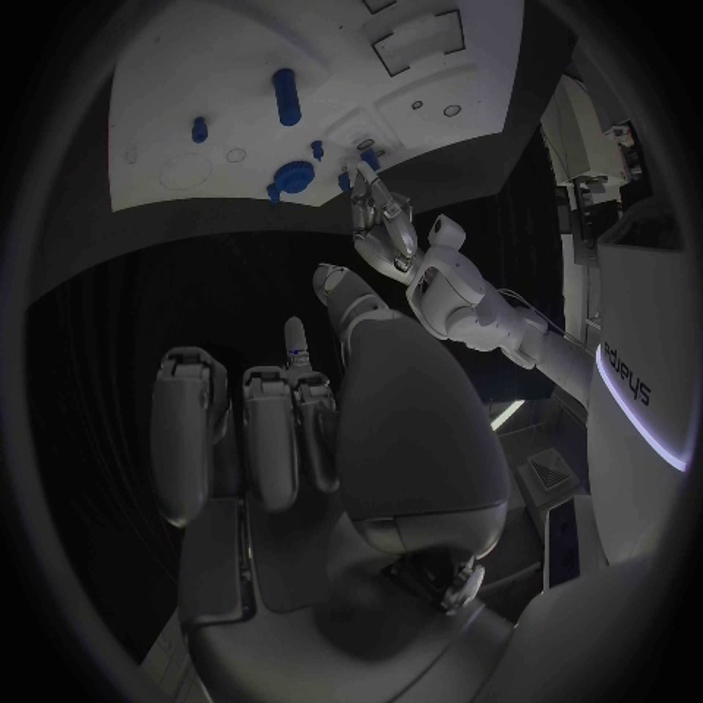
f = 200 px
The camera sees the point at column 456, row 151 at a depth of 252mm.
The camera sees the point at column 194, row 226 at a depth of 265mm.
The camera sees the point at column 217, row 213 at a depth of 269mm.
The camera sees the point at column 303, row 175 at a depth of 241mm.
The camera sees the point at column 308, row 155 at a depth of 220mm.
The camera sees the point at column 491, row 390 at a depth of 1222mm.
